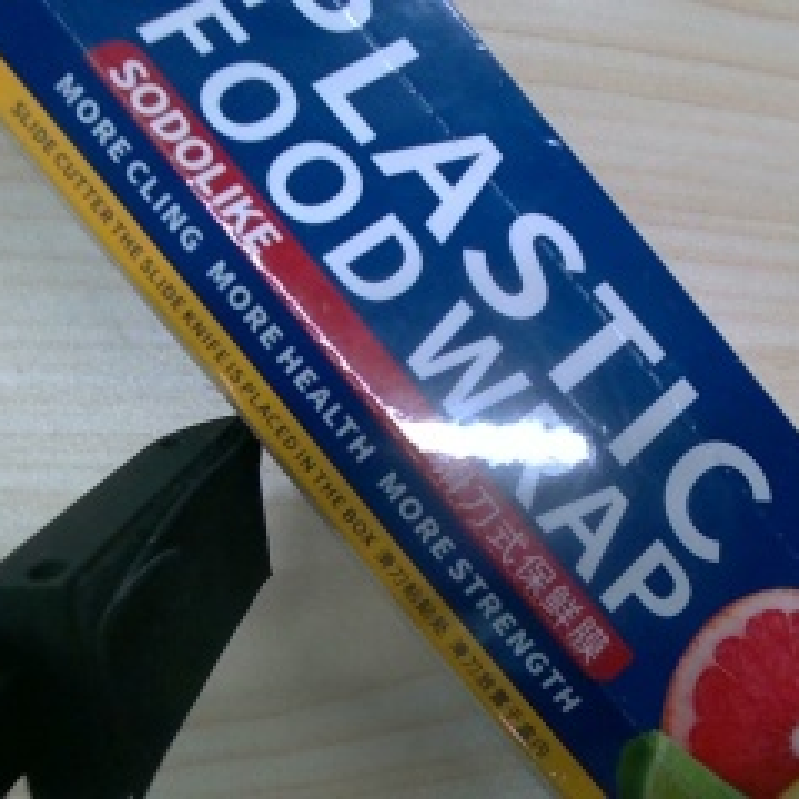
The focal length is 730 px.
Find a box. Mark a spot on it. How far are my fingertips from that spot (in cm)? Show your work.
Where the fingertips would meet: at (571, 447), depth ≈ 11.4 cm
Box: at (464, 354), depth ≈ 7.8 cm
Forward = object depth - fingertip depth = 7.8 - 11.4 = -3.6 cm
Right of the fingertips ≈ -1.4 cm
Down from the fingertips ≈ -1.2 cm
Distance = sqrt(forward^2 + right^2 + down^2) = sqrt((-3.6)^2 + (-1.4)^2 + (-1.2)^2) = 4.0 cm
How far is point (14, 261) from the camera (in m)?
0.122
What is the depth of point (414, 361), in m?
0.076
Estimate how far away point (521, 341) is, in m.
0.079
